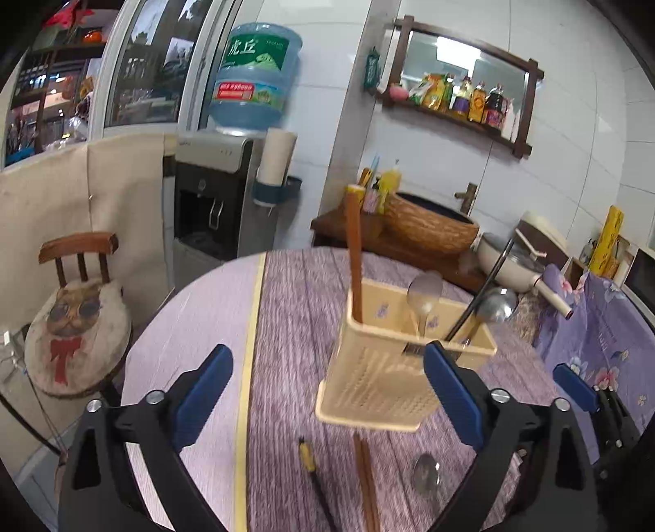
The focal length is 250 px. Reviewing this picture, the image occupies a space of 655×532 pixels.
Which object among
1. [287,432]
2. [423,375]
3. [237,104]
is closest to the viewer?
[423,375]

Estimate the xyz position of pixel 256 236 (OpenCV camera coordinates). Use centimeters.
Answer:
(-25.3, -13.6, 86.2)

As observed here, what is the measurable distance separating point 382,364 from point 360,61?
0.95 meters

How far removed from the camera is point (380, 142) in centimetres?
105.5

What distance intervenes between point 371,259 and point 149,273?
2.645ft

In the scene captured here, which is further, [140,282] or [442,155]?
[442,155]

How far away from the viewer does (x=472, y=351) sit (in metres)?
0.17

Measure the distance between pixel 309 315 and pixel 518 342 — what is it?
0.49 meters

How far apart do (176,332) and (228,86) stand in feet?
2.29

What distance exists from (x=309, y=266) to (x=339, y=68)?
69.5 cm

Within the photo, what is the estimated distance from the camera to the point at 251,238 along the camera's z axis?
83.4 cm

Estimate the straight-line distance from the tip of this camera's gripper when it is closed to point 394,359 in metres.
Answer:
0.08

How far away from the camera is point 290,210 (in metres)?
0.93

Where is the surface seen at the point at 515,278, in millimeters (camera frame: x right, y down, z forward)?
(610, 13, 653)

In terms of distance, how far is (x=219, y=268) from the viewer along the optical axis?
1.487ft

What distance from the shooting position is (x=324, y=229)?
84.5cm

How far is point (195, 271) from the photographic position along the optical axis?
839 millimetres

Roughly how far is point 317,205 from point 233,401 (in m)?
0.76

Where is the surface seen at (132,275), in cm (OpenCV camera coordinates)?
(-70.3, 0.4, 70.2)

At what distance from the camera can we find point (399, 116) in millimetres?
972

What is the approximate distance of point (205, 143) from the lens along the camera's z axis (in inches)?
24.18

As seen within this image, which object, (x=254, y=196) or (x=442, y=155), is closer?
(x=254, y=196)

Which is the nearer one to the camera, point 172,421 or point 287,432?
point 172,421

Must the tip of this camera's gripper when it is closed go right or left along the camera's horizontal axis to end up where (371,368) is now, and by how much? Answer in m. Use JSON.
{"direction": "right", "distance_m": 0.036}

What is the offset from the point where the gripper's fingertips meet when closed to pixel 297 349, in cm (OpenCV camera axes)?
(-4.3, 7.0, 20.6)

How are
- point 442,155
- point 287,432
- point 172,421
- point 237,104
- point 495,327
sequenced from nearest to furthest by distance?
point 172,421 < point 287,432 < point 495,327 < point 237,104 < point 442,155

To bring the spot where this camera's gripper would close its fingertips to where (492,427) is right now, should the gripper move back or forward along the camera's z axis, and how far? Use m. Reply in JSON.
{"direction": "back", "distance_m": 0.076}
